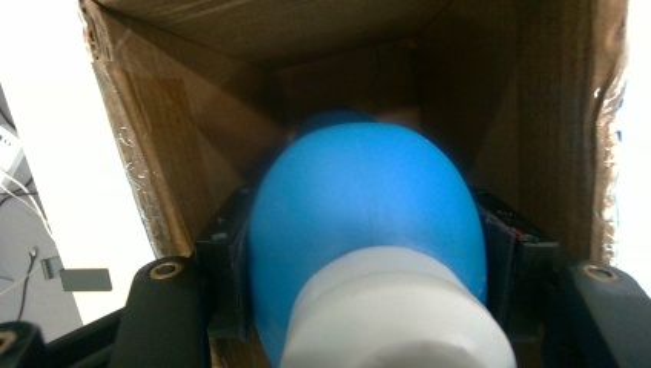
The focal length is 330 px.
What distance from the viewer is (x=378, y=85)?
23.4 cm

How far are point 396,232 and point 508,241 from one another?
27 millimetres

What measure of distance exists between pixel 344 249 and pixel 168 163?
52 millimetres

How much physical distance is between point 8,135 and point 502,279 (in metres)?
1.39

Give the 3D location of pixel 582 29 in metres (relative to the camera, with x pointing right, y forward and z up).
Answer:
(0.055, 0.071, 0.033)

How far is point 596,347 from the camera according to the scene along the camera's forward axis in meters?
0.05

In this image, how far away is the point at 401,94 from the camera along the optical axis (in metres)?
0.23

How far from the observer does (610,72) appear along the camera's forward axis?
0.217ft

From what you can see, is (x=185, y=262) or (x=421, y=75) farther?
(x=421, y=75)

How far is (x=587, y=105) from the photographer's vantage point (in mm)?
73

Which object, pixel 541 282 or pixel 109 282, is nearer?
pixel 541 282

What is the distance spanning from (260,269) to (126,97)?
5.0 cm

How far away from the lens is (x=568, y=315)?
6.3 centimetres

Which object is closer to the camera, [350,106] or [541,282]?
[541,282]

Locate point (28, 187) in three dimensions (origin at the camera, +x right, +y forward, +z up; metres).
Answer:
(-0.949, 1.055, -0.010)

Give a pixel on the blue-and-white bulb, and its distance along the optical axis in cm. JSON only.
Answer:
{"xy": [369, 230], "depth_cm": 7.1}

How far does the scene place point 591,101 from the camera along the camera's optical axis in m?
0.07

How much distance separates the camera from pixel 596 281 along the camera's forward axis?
6.3 cm
